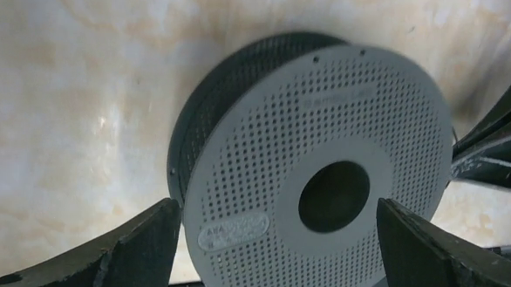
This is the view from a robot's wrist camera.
how far is the perforated spool at (347,105) off the gripper centerline, left or right? (Unit: centimeters)
Answer: Right: 4.1 centimetres.
fingertips to the perforated spool at (347,105), forward component along the gripper's pointing direction only? (Unit: centimeters)
Answer: 8.4 centimetres.
